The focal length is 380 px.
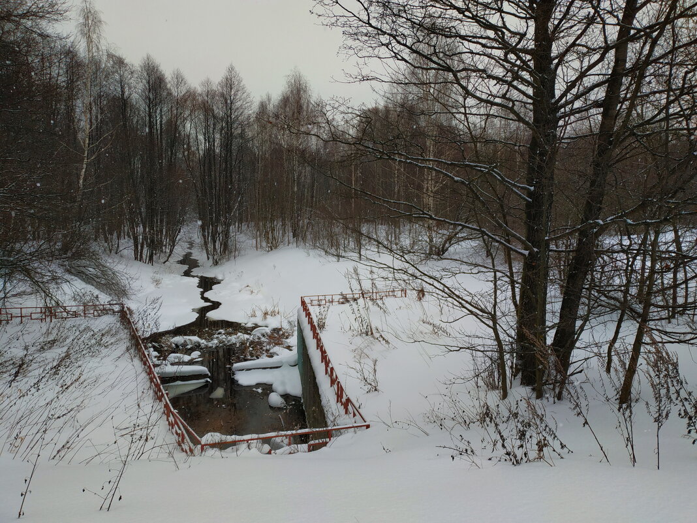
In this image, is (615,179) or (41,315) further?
(41,315)

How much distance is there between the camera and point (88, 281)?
15.1m

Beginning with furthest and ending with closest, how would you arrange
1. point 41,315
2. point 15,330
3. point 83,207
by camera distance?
point 83,207, point 41,315, point 15,330

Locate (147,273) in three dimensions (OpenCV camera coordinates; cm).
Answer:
(-1279, 79, 2411)

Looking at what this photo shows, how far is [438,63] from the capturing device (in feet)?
15.6

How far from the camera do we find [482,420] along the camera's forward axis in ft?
15.4

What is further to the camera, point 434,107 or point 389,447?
point 434,107

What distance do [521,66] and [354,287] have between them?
1571 cm

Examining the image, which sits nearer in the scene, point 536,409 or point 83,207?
point 536,409

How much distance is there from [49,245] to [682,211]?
12358 millimetres

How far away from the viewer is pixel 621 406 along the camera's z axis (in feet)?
14.7

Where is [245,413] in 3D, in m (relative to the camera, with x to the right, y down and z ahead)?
(-2.92, 4.29, 10.67)

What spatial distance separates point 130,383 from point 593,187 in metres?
10.0

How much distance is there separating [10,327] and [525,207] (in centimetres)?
1631

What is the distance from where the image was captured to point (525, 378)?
596cm

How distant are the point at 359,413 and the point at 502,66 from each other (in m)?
5.59

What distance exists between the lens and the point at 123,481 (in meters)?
3.43

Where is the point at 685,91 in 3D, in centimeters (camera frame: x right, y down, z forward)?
(361, -182, 405)

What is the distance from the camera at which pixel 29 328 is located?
1305 cm

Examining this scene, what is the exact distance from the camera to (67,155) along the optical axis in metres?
16.2

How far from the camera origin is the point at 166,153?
1228 inches

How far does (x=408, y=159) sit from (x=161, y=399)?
23.4ft

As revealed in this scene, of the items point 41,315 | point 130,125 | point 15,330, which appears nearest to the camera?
point 15,330
